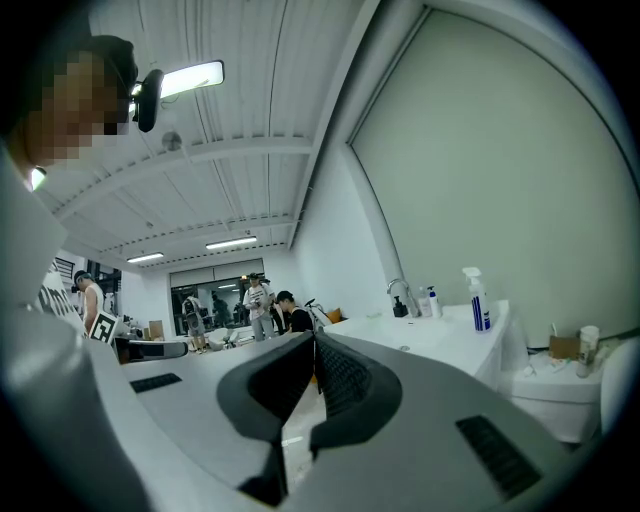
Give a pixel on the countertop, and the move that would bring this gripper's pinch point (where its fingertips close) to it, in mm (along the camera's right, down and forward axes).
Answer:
(440, 336), offset (539, 283, 391)

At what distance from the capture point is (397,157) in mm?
960

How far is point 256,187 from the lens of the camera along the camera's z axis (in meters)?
2.28

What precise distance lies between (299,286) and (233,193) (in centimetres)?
311.2

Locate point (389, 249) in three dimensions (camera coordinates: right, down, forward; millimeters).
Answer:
(613, -75, 1192)

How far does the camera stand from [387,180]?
1.12 m

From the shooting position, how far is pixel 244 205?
8.616ft

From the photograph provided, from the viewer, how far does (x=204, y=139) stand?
119.8 centimetres

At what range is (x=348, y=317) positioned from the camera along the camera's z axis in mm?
1823

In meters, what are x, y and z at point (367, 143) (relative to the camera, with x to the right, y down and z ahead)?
(0.495, -1.118, 1.217)

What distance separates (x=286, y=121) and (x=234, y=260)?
406.2 cm

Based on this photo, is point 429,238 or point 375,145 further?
point 375,145

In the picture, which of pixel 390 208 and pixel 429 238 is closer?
pixel 429 238

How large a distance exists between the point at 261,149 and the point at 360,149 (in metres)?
1.09

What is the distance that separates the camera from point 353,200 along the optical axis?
53.84 inches

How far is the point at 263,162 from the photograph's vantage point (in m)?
1.83

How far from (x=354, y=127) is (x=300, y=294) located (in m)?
4.12

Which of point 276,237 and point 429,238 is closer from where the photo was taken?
point 429,238
